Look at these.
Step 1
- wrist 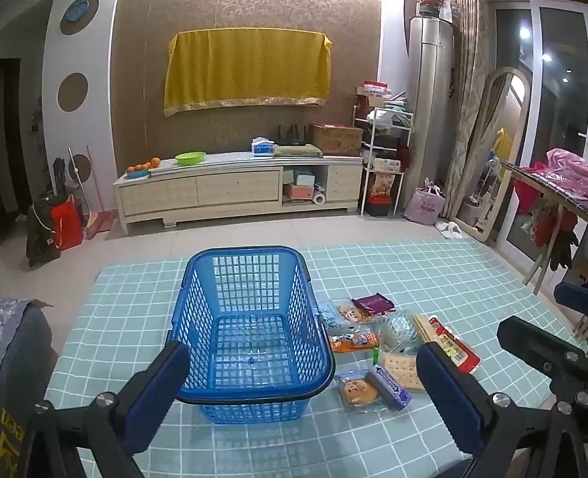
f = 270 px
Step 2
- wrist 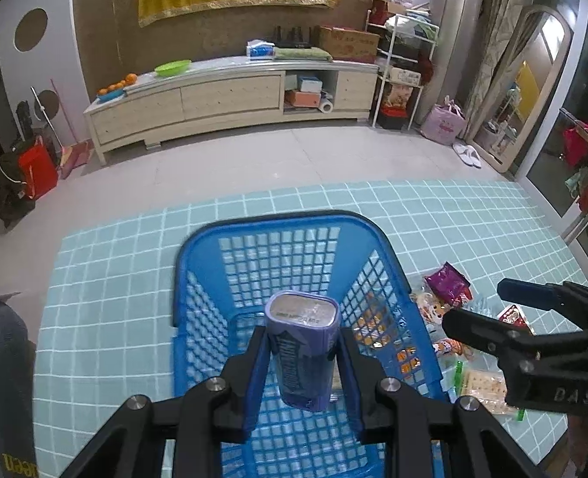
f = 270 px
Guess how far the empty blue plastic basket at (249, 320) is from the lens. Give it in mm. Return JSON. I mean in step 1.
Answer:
{"value_mm": 437}
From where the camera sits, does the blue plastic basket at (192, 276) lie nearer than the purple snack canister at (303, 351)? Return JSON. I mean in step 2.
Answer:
{"value": false}
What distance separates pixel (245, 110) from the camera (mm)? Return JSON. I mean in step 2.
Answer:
{"value_mm": 1328}
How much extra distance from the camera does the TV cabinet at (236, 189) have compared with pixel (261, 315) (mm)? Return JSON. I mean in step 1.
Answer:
{"value_mm": 1182}
